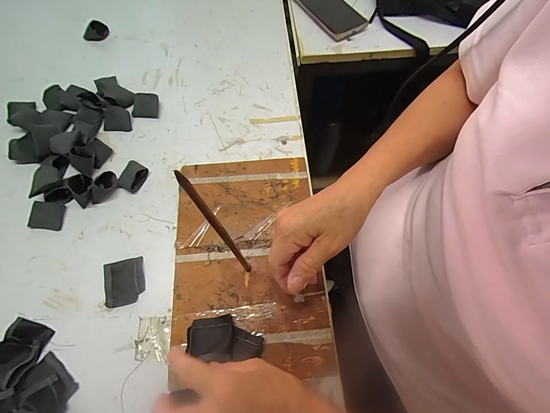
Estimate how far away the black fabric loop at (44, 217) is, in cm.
37.2
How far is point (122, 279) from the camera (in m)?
0.340
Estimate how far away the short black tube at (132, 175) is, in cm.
39.4
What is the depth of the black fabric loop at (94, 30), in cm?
50.5
